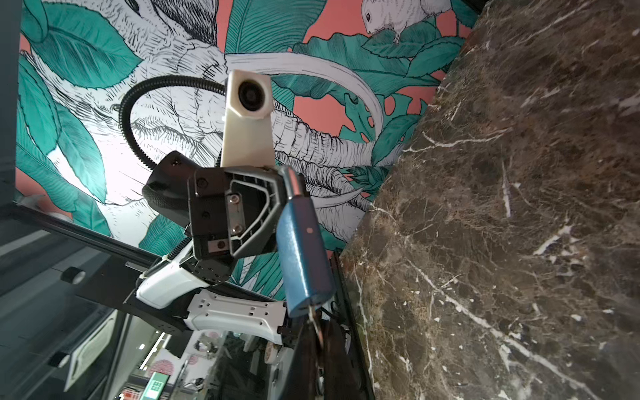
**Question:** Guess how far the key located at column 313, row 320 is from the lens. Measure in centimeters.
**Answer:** About 8.8 centimeters.

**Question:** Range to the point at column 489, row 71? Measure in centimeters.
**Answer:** Somewhere near 41.9 centimeters.

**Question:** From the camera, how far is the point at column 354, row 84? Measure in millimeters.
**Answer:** Approximately 604 millimeters.

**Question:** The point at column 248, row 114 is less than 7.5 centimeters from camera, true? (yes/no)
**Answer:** No.

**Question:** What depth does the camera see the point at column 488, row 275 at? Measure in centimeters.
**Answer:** 27.4 centimeters.

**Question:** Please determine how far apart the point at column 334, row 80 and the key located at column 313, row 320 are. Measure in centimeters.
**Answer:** I get 62.4 centimeters.

